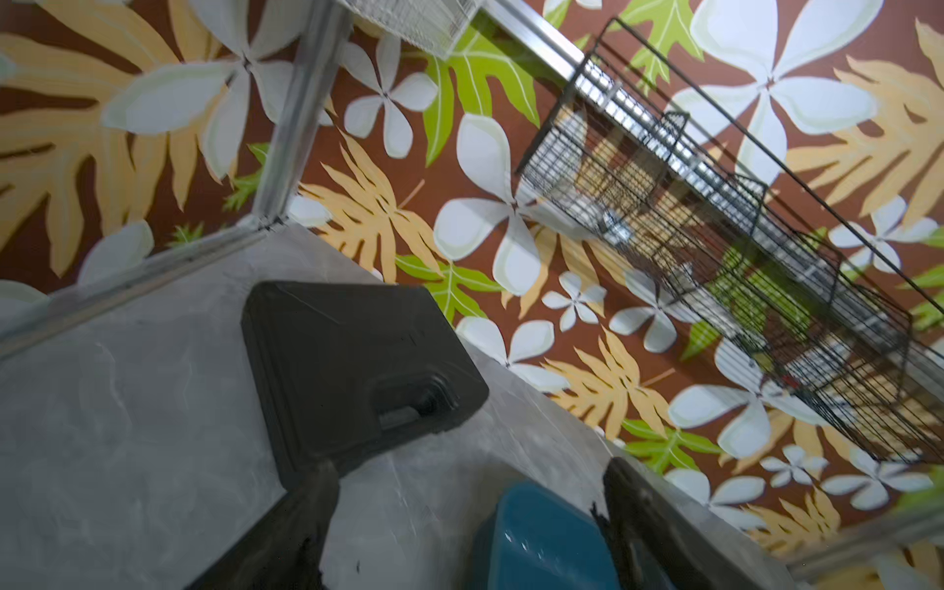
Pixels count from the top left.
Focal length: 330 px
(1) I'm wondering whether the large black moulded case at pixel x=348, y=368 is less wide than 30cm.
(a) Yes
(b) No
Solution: a
